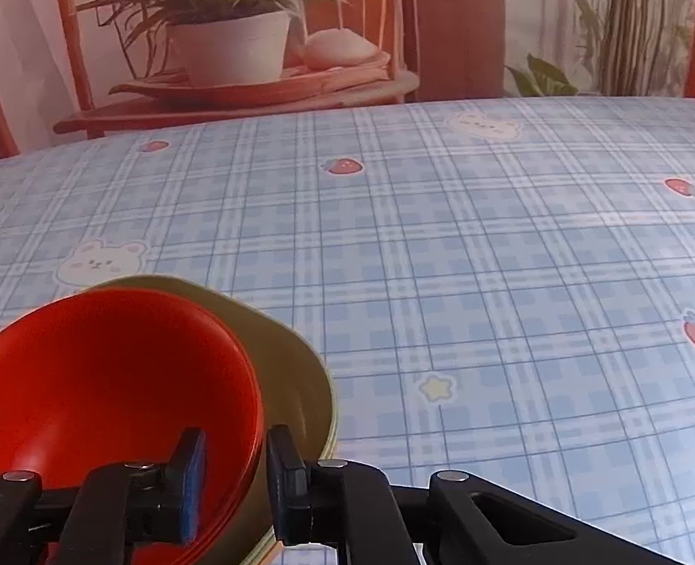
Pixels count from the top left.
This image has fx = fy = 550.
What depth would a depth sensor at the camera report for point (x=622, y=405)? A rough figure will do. Somewhere near 9 inches.
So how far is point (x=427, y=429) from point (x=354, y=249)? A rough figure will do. The distance is about 5 inches.
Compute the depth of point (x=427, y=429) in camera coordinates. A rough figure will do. Roughly 9 inches from the viewpoint.
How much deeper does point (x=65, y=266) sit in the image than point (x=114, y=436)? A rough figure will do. Estimated 6 inches.
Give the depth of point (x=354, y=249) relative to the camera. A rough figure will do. Close to 13 inches.
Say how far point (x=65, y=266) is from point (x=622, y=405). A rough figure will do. They're about 14 inches apart.
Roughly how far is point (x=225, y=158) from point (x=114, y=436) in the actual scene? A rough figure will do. Around 12 inches, point to point.
